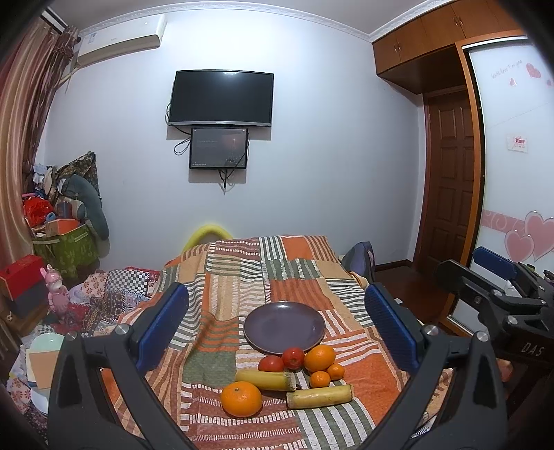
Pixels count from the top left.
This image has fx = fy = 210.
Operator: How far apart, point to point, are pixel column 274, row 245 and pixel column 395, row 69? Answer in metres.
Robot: 1.911
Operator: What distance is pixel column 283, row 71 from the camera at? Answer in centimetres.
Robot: 136.9
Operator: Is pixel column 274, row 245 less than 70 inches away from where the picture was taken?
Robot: yes
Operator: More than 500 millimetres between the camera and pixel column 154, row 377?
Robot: no
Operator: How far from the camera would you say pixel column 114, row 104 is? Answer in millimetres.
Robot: 1072
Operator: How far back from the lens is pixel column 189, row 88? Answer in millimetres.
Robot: 1166
